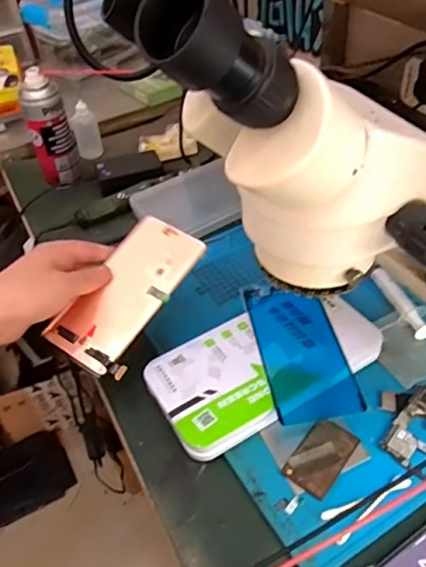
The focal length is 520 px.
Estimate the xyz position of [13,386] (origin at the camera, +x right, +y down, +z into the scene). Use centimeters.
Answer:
(-45.4, 23.4, 118.1)

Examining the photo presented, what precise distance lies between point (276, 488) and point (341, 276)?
0.168 meters

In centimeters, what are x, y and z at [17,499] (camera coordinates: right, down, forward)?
(-43.6, 48.1, 116.3)

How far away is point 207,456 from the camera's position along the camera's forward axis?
1.338 feet

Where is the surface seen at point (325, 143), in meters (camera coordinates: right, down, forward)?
(0.054, -0.067, 0.247)

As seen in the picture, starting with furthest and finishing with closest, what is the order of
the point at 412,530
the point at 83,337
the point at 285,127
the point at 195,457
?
the point at 83,337
the point at 195,457
the point at 412,530
the point at 285,127

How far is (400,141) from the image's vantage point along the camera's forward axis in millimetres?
277

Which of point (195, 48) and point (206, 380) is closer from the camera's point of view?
point (195, 48)

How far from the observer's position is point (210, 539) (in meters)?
0.371

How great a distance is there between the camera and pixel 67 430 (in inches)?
49.71

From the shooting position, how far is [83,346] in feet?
1.483

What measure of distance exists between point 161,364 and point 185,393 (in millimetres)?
41

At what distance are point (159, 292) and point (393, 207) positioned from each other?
0.754 feet

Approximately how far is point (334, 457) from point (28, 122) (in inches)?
20.33

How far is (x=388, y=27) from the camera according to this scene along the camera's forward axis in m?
0.821

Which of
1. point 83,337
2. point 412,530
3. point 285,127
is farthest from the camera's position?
point 83,337

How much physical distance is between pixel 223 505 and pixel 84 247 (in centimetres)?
24.5

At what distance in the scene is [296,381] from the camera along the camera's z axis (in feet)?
1.423

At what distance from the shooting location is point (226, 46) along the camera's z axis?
0.692ft

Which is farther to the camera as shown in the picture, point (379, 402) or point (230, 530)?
point (379, 402)

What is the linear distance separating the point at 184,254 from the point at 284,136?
24.7 centimetres

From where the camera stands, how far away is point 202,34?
0.666ft
